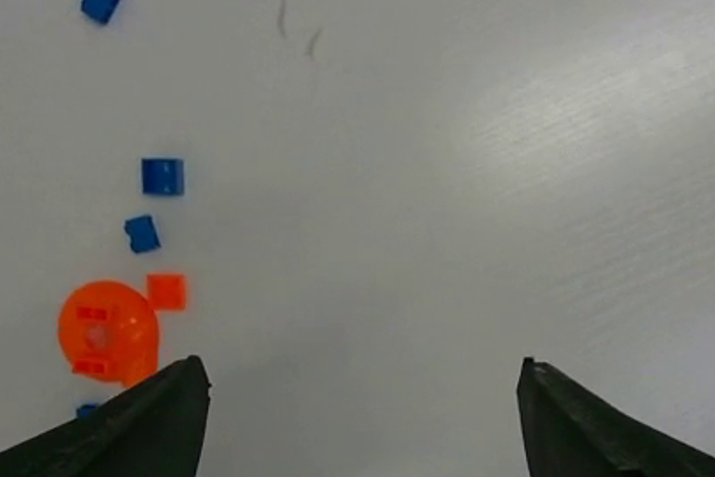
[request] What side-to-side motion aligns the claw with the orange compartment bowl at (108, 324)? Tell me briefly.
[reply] Estimate: 12.1 centimetres left.
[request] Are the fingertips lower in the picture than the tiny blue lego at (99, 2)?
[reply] Yes.
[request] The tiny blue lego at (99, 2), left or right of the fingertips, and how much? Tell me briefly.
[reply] Just about 11.6 centimetres left.
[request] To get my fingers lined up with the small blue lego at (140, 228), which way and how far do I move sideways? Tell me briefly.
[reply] From here, 10.3 centimetres left.
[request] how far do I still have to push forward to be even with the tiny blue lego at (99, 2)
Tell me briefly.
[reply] Approximately 20.0 centimetres.
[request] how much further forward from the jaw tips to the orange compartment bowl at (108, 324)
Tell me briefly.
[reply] 10.9 centimetres.
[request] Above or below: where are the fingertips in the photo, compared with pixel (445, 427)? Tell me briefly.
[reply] The fingertips appear above pixel (445, 427) in the photo.
